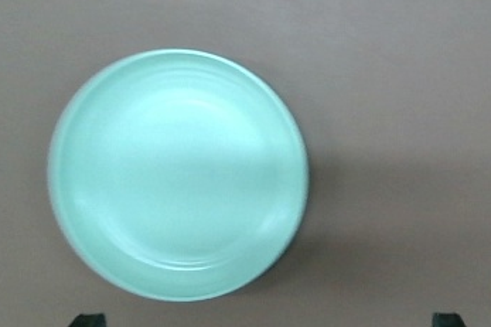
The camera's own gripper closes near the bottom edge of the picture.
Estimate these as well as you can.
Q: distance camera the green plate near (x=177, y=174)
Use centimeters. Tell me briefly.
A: The scene depth at the green plate is 44.0 centimetres.
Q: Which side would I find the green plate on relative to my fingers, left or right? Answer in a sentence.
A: Relative to the gripper, the green plate is on the left.
